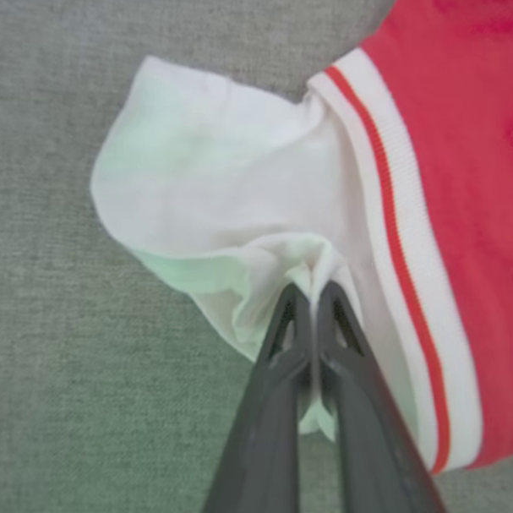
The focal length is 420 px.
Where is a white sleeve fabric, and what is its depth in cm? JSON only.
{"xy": [226, 182], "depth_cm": 10.8}
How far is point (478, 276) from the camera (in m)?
0.115
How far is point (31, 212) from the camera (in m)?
0.101
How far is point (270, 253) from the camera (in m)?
0.101
